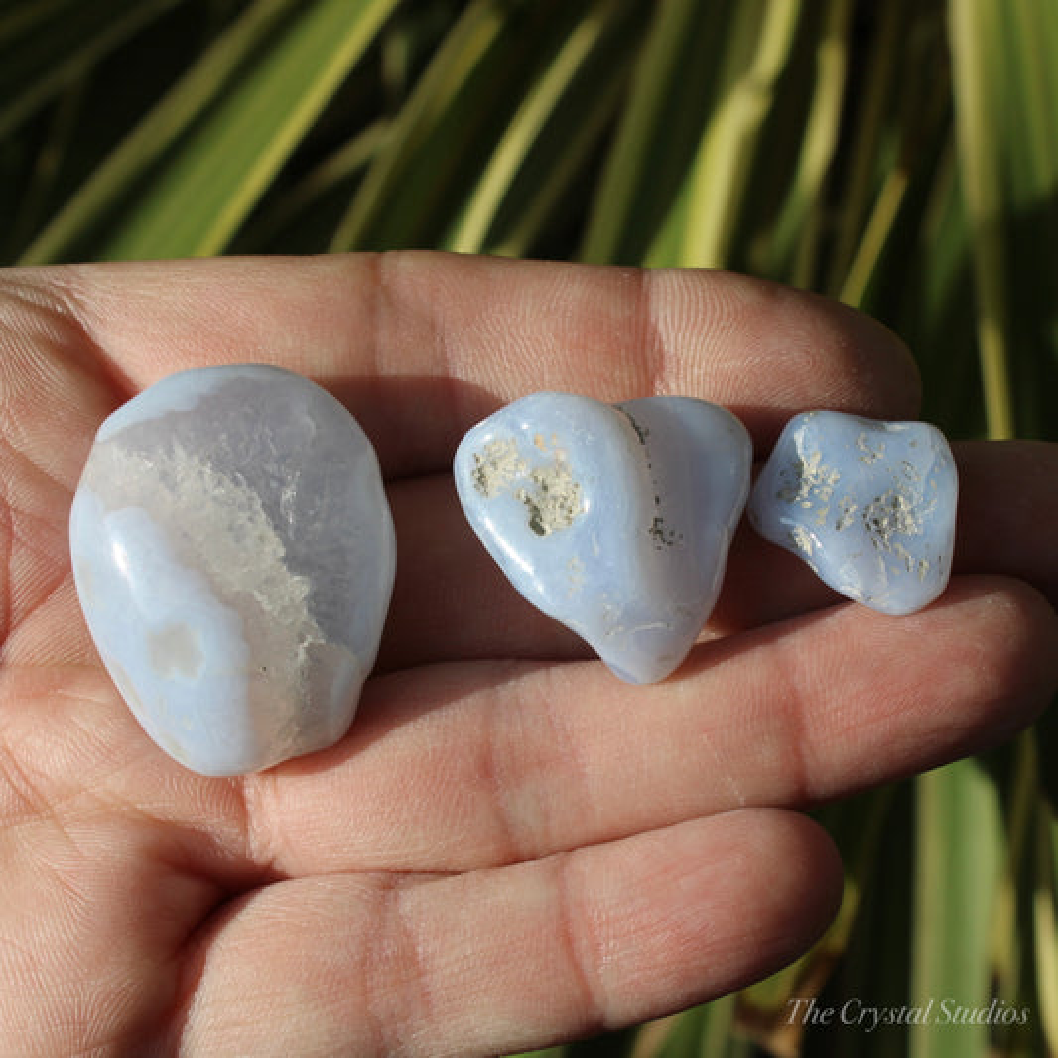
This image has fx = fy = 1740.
- How wide must the gripper open to fit around the small blue tumblestone at pixel <610, 517>? Tell me briefly.
- Close to 0.024 m.
- I'd like to know the width of the blue lace agate stone at pixel <233, 564>. Tell me briefly.
- That'd be about 0.027 m.
- If you measured straight from the small blue tumblestone at pixel <610, 517> to the blue lace agate stone at pixel <233, 564> with a ruler, what would you get? Tell me briefly.
- I get 0.032 m.
